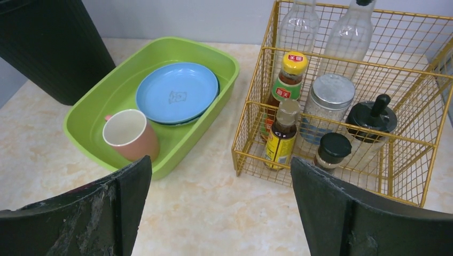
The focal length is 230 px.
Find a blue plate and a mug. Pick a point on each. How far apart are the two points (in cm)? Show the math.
Blue plate: at (178, 90), depth: about 58.3 cm
Mug: at (120, 126), depth: about 45.0 cm
Difference in the image plane: about 12.7 cm
Depth difference = 58.3 - 45.0 = 13.3 cm
Total distance = sqrt(difference in the image plane^2 + depth difference^2) = sqrt(12.7^2 + 13.3^2) = 18.4 cm
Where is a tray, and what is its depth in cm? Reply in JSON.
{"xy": [109, 98], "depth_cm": 55.9}
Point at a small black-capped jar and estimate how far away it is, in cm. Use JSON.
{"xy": [334, 149], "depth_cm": 31.5}
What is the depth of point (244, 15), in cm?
61.7
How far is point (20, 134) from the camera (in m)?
0.577
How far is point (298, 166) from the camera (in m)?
0.133
